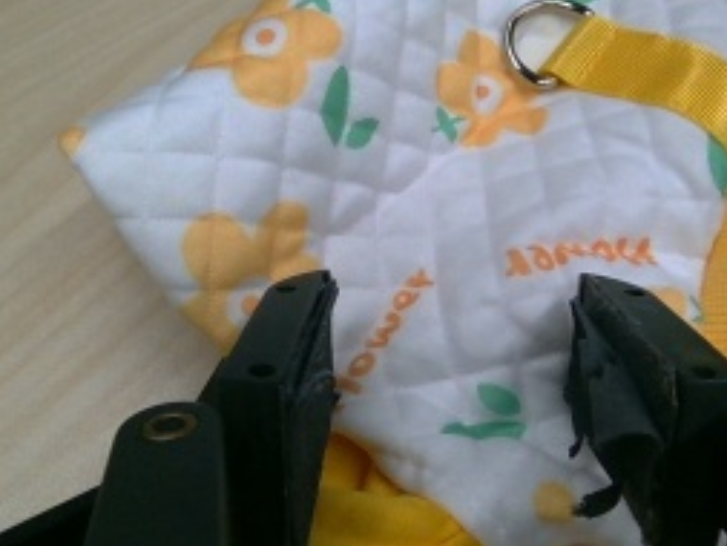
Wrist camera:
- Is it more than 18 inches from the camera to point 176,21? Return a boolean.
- false
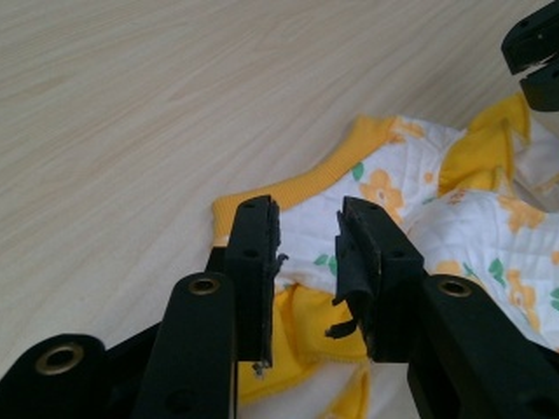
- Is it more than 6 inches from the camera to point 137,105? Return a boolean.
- true
